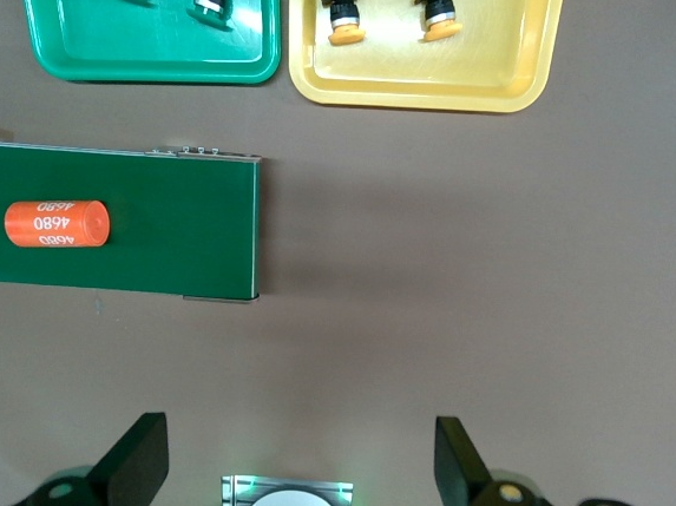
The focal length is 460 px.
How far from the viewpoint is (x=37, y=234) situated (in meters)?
0.44

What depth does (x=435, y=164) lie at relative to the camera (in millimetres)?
523

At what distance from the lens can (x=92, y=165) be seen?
458 mm

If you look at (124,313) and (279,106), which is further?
(124,313)

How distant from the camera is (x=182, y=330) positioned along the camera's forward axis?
1.949 ft

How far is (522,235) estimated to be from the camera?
1.800 feet

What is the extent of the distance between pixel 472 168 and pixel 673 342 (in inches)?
14.35

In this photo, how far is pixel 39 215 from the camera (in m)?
0.44

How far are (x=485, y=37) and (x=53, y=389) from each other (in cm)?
70.7

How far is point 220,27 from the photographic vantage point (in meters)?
0.48

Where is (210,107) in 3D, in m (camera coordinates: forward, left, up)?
(0.505, 0.141, 0.160)

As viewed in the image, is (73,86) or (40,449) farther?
(40,449)

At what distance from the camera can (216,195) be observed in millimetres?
467

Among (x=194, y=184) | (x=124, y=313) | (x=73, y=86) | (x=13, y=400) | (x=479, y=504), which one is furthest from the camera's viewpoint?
(x=13, y=400)

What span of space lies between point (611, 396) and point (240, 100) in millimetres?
618

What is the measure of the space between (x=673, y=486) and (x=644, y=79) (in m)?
0.59

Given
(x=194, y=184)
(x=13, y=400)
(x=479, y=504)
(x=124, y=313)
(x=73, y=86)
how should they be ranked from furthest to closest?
(x=13, y=400) → (x=124, y=313) → (x=73, y=86) → (x=194, y=184) → (x=479, y=504)

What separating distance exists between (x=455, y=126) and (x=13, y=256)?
503mm

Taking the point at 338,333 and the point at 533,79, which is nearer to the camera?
the point at 533,79

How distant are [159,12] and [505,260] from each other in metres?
0.48

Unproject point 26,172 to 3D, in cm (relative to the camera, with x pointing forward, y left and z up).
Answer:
(46.1, 31.7, 8.2)

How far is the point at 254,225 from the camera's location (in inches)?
18.92

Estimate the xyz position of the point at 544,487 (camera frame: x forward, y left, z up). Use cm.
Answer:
(67.5, -31.1, -35.3)
